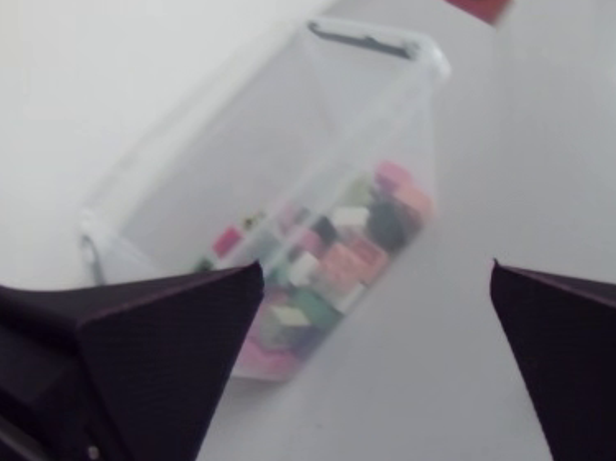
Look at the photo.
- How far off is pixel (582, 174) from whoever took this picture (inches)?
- roughly 11.4 in
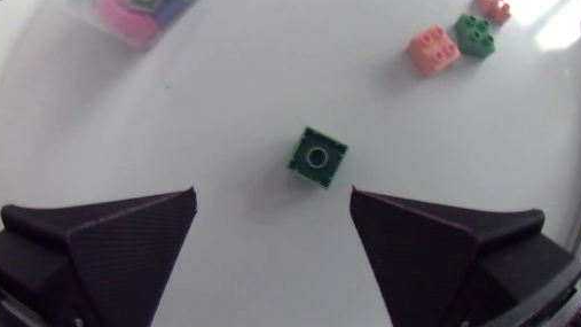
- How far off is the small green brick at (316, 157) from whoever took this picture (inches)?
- roughly 6.6 in
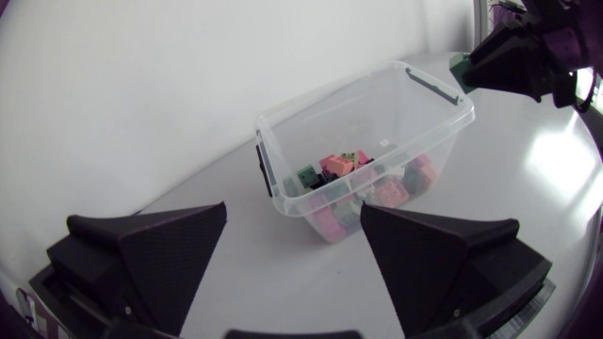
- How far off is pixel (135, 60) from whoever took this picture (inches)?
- roughly 14.2 in
